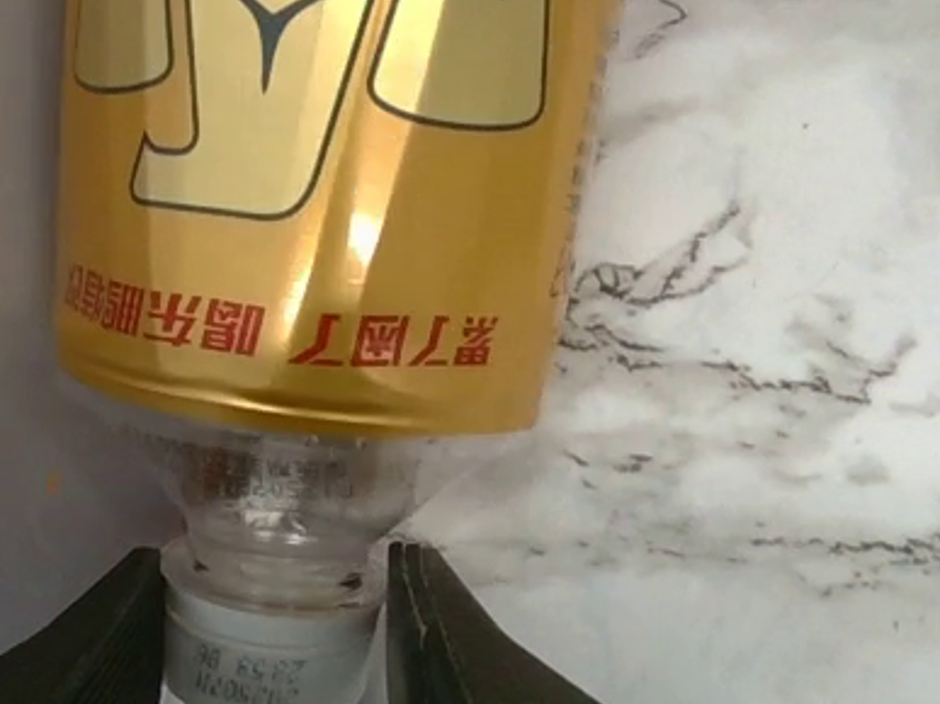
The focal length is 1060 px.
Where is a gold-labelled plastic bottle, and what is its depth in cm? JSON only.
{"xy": [333, 137], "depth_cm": 10.8}
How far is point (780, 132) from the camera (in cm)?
16.3
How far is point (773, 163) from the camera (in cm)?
16.3
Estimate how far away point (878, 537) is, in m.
0.15
